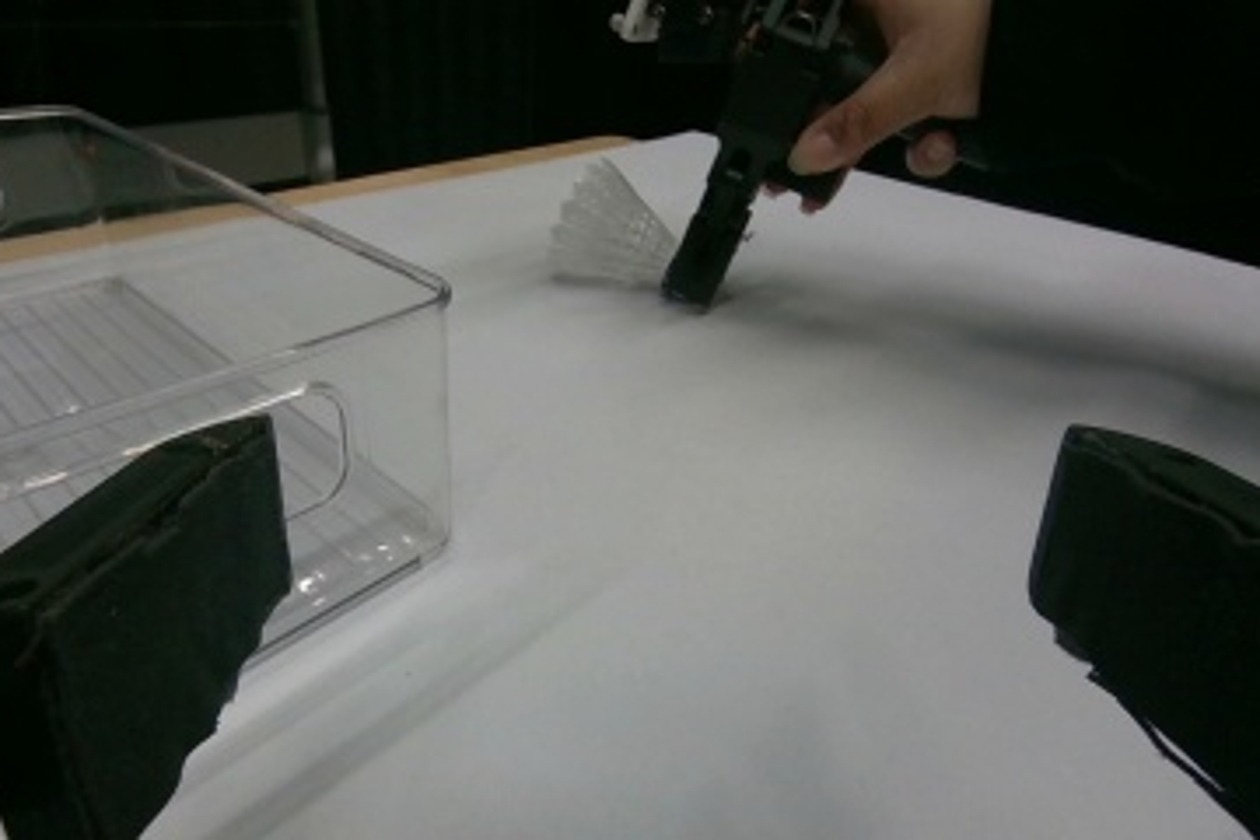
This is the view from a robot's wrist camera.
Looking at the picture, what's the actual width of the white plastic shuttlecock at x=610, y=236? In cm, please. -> Something like 5.2 cm.
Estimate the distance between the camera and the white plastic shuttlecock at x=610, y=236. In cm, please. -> 37.5 cm or so.
